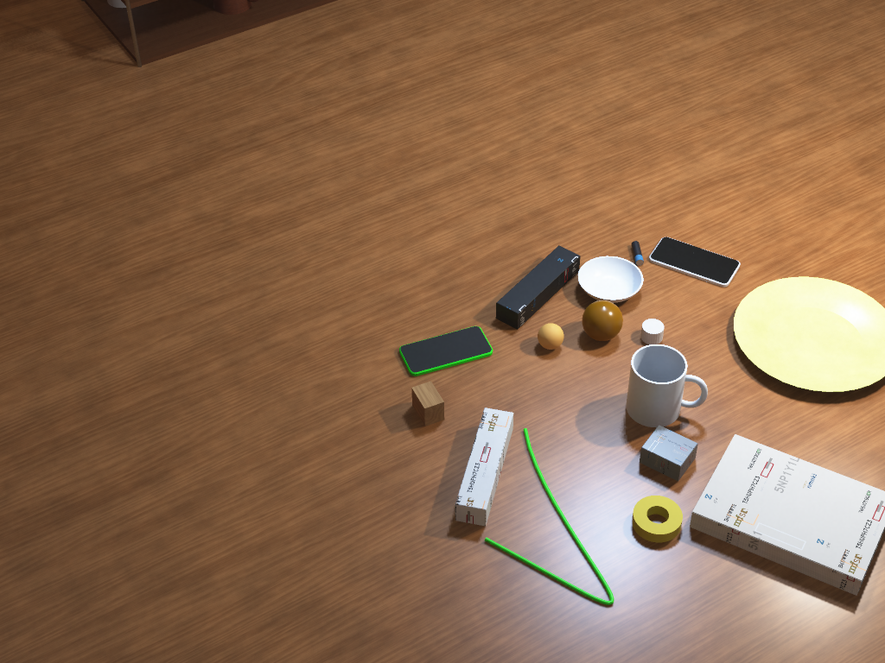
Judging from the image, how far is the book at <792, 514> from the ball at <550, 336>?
0.49 meters.
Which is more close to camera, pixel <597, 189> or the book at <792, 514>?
The book at <792, 514>.
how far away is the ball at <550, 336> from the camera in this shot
2.27 meters.
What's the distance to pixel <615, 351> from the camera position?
2.30 meters.
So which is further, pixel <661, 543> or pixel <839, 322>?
Pixel <839, 322>.
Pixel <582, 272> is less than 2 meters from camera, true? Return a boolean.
False
